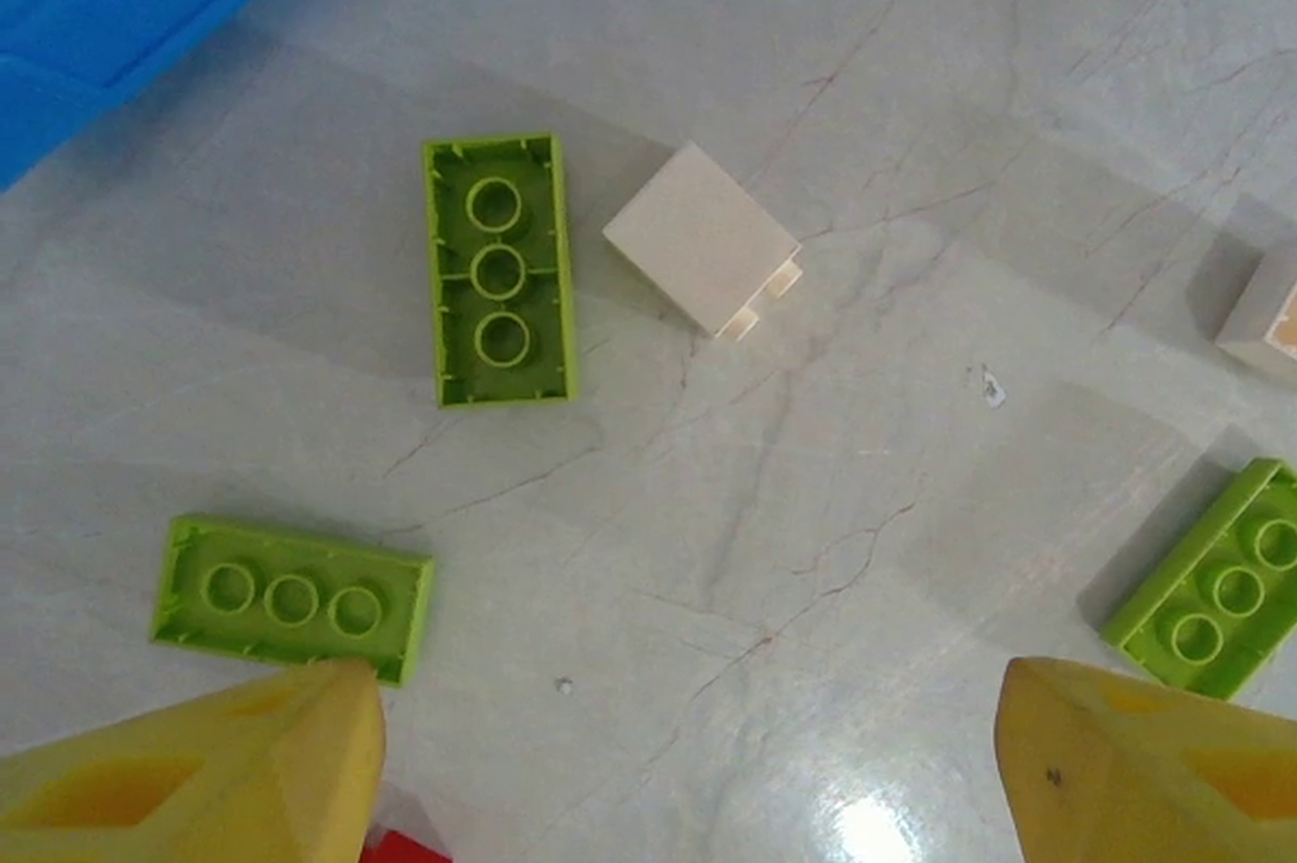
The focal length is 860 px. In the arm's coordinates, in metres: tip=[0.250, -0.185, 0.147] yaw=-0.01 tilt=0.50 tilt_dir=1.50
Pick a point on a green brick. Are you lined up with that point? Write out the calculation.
Green brick: at (257, 593)
Where the gripper would land: (671, 542)
Gap right in the image ≈ -0.103 m
Gap up in the image ≈ -0.009 m
Image right, in the arm's axes = (cos(yaw), sin(yaw)) = (cos(-0.01), sin(-0.01)) = (1.000, -0.010)
Image up, in the arm's axes = (-sin(yaw), cos(yaw)) = (0.010, 1.000)
Move = gap right * image right + gap up * image up = -0.103 * (1.000, -0.010) + (-0.009) * (0.010, 1.000) = (-0.103, -0.008) m
Target = tip + move = (0.250, -0.185) + (-0.103, -0.008) = (0.147, -0.193) m
Length of the move = sqrt((-0.103)^2 + (-0.008)^2) = 0.103 m
Lined up (within 0.02 m)? 0.103 >= 0.02, so no
